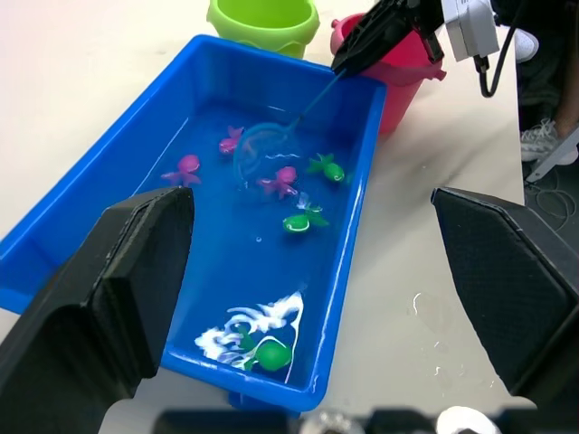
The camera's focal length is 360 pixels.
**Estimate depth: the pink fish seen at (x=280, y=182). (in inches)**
12.5 in

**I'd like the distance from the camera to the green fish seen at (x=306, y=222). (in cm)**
29.5 cm

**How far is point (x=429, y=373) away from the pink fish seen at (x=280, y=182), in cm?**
19.1 cm

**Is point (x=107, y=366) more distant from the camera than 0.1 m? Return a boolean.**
False

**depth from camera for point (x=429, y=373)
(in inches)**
9.8 in

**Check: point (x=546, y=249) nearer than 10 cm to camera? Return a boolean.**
True

